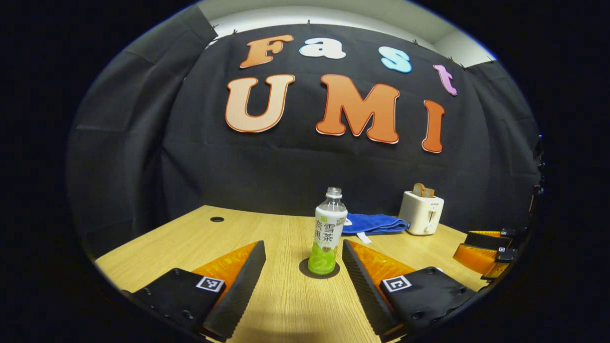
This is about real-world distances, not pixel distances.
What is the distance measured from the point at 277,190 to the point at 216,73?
2.412 feet

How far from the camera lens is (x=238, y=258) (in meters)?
0.104

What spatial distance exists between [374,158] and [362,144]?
8.2cm

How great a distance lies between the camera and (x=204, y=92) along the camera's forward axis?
1.881ft

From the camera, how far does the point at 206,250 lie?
0.924 ft

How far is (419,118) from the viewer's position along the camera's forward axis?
0.565 meters

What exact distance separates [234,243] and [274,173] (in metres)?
0.320

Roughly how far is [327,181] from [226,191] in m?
0.406

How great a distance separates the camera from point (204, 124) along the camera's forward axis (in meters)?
0.572

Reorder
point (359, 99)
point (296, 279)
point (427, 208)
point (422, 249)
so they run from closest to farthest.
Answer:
point (296, 279), point (422, 249), point (427, 208), point (359, 99)

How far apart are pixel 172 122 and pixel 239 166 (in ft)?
1.622

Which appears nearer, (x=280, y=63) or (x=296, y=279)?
(x=296, y=279)

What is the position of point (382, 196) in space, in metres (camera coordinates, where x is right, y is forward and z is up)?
(0.323, 0.608, -0.117)

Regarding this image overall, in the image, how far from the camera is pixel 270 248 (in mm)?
350

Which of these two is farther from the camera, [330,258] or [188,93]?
[188,93]

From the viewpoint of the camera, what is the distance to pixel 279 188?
1.951 feet

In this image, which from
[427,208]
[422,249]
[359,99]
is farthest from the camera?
[359,99]

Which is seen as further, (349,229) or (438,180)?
(438,180)

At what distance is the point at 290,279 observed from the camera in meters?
0.233

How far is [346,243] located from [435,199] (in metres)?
0.505

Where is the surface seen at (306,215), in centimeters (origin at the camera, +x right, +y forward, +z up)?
(0.4, 61.1, -19.5)

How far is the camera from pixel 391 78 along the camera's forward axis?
21.74 inches

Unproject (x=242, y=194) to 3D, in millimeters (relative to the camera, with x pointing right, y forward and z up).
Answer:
(-249, 597, -103)
